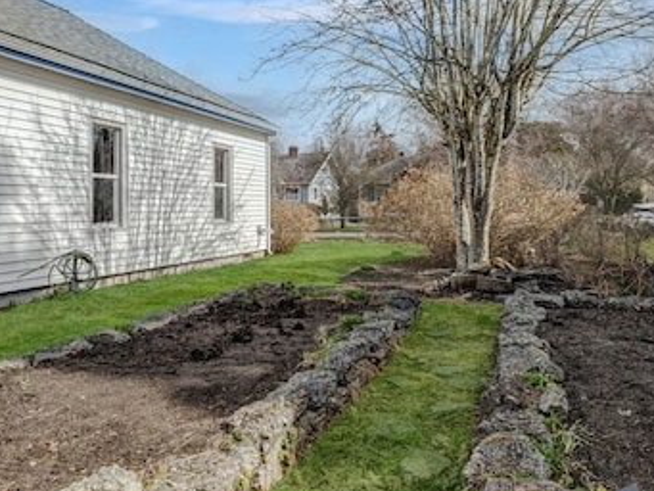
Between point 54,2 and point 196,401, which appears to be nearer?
point 196,401

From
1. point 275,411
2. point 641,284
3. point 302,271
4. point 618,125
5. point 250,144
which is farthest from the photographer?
point 618,125

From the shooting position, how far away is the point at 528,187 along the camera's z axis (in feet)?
35.6

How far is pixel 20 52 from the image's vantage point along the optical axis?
7.24 m

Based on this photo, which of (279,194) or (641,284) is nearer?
(641,284)

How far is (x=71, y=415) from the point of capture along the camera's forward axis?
3.37 m

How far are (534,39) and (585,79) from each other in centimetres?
115

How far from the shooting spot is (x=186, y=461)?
2529 mm

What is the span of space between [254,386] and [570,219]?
7.87m

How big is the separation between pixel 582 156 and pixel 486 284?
22042 mm

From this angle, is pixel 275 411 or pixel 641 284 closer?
pixel 275 411

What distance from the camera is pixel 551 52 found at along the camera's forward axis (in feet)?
27.6

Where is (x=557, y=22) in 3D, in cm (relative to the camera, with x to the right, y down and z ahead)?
(320, -312, 803)

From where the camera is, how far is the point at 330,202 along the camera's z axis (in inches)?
1595

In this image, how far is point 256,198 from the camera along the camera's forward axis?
540 inches

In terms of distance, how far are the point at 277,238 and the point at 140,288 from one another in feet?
21.3

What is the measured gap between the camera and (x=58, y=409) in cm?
346

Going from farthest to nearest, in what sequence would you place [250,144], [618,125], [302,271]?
[618,125] > [250,144] > [302,271]

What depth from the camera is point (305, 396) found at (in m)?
3.36

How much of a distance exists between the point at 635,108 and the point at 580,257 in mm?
16576

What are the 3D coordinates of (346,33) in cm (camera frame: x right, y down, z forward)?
(30, -329, 896)

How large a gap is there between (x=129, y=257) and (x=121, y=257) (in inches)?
7.5

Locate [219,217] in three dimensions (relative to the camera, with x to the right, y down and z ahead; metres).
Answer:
(-2.30, -0.61, 12.61)
